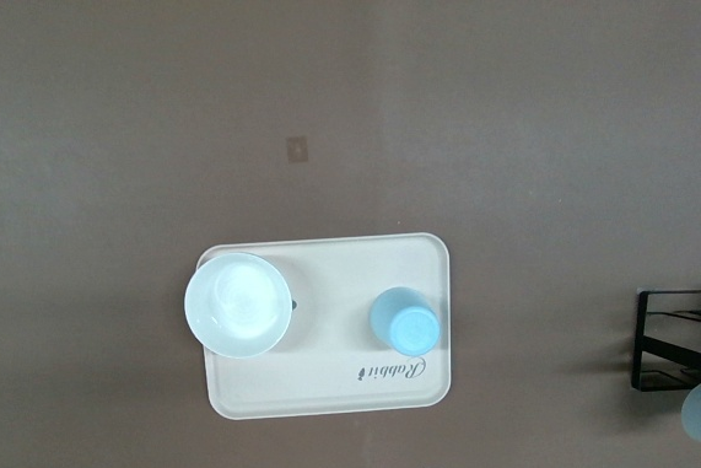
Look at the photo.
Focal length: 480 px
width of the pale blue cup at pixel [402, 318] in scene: 65 mm
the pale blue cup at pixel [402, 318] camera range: 506 mm
